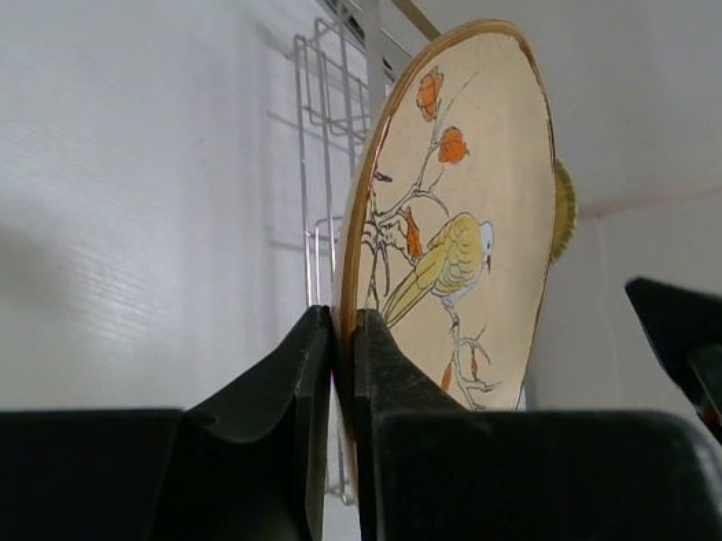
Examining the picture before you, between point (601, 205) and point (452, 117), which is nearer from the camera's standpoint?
point (452, 117)

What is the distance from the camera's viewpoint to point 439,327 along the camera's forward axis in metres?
0.215

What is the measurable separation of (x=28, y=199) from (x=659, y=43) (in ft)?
2.199

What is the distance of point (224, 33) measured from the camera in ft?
1.320

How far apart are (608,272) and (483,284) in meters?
0.827

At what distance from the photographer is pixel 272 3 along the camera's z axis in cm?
46.0

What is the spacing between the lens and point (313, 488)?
0.089 m

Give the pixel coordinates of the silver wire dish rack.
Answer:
[334,99]

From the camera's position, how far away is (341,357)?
125 mm

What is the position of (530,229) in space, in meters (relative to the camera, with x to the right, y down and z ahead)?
(0.084, -0.020, 0.264)

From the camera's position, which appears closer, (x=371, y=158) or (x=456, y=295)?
(x=371, y=158)

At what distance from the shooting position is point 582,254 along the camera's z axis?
1005mm

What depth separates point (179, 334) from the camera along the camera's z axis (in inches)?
13.02

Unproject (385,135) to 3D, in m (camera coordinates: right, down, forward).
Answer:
(0.007, -0.038, 0.149)

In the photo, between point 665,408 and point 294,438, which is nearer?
point 294,438

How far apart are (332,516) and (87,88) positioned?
14.03 inches

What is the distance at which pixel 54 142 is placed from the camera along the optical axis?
277mm

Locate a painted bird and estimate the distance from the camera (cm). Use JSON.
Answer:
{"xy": [452, 254], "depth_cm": 21.2}

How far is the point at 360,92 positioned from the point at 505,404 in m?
0.393
